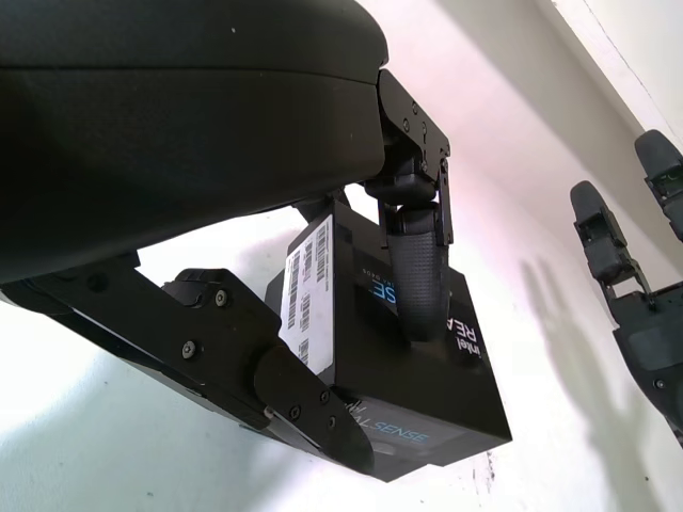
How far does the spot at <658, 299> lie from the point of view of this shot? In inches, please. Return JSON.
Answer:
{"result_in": 11.0}
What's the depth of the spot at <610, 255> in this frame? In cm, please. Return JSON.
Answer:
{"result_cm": 30.2}
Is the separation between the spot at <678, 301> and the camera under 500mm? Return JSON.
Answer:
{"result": true}
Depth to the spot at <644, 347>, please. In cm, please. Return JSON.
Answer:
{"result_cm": 26.8}
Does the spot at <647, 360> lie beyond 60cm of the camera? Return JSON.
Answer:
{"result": false}
